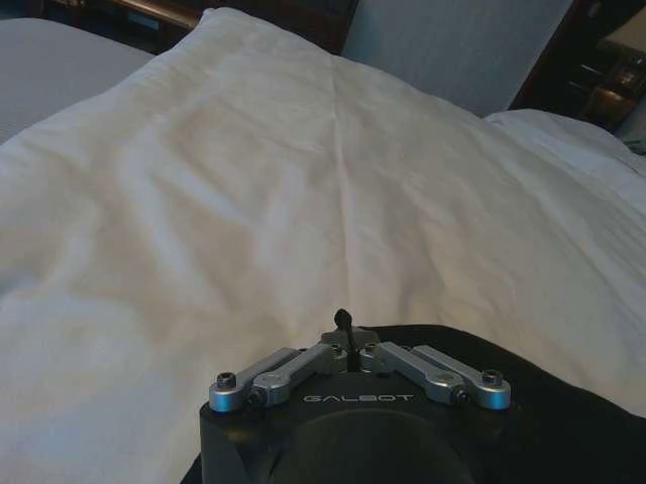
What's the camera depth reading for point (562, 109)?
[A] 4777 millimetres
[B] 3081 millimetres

B

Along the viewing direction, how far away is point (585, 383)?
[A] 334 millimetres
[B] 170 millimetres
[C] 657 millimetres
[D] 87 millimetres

A

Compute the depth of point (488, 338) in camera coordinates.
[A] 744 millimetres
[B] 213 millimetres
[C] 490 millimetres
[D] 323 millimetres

D

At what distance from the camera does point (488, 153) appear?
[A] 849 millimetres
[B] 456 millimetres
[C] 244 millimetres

A

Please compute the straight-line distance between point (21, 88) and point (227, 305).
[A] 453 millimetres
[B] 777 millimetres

B

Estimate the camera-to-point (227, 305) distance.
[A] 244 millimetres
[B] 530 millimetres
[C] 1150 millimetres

A

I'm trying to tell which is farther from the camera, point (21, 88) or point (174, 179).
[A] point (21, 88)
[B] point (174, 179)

A

